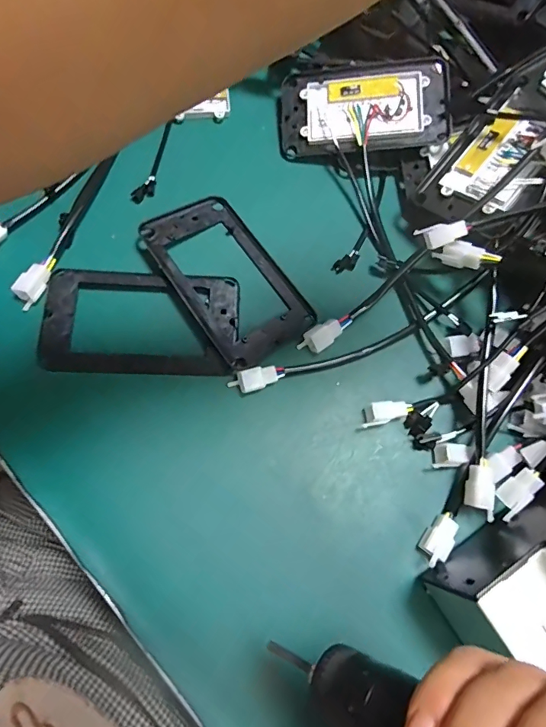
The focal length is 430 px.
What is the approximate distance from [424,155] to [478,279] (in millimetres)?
137

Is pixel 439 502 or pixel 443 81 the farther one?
pixel 443 81

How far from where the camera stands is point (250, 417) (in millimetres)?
343

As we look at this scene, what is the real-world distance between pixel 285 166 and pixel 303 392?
0.762ft

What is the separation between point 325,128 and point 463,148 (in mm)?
129

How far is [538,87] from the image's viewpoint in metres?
0.36

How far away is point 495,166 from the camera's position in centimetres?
36.2

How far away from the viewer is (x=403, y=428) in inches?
13.71

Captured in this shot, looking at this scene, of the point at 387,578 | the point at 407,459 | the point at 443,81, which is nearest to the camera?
the point at 387,578

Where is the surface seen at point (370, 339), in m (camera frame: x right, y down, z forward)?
(0.083, -0.020, 0.365)

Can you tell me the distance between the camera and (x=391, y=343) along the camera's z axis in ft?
1.21

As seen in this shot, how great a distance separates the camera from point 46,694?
22.7cm

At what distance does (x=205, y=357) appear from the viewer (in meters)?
0.35

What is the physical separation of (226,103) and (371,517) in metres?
0.41

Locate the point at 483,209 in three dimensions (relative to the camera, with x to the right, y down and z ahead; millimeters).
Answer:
(172, -126, 354)

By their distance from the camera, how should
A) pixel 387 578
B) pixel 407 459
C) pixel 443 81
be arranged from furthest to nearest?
pixel 443 81
pixel 407 459
pixel 387 578

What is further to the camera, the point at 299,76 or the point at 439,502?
the point at 299,76

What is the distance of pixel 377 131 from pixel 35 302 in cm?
34.4

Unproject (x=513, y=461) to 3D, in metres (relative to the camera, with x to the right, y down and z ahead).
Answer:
(0.178, 0.073, 0.321)

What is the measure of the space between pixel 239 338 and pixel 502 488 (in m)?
0.23

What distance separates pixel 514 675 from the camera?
6.04 inches

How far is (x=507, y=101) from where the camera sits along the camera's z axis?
1.241 feet

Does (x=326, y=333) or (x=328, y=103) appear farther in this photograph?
(x=328, y=103)
